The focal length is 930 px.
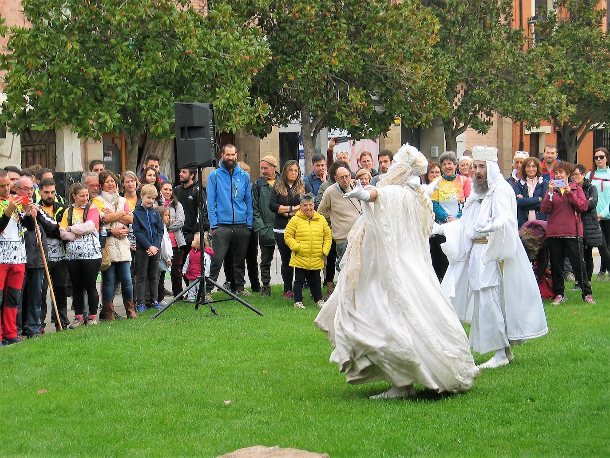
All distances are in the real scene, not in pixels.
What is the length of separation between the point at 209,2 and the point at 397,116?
7.47 meters

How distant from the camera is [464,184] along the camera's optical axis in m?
13.0

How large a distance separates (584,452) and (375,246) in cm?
226

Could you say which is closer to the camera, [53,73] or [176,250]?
[176,250]

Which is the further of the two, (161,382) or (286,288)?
(286,288)

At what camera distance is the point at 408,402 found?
7215mm

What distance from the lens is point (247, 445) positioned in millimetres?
6254

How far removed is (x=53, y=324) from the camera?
11609 mm

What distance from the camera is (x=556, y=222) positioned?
12664 mm

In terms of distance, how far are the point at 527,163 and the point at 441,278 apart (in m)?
2.07

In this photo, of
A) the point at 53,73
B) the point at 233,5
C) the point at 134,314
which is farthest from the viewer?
the point at 233,5

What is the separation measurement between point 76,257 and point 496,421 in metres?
5.93

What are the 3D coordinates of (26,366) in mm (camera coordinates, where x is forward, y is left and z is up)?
(8812, 2648, -1310)

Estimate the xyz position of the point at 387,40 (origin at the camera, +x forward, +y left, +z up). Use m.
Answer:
(23.05, -2.05, 4.69)

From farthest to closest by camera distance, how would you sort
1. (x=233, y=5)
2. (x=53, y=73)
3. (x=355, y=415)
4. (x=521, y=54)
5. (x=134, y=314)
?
(x=521, y=54)
(x=233, y=5)
(x=53, y=73)
(x=134, y=314)
(x=355, y=415)

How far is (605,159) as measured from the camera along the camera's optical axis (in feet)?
48.3

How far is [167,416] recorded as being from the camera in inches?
277

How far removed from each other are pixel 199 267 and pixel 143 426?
20.7 feet

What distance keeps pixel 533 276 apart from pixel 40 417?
4665mm

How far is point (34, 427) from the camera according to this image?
684 centimetres

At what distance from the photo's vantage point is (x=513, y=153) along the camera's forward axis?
3869 centimetres

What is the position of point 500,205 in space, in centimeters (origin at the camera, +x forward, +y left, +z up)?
(842, -178, 21)

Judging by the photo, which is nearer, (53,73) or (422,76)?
(53,73)
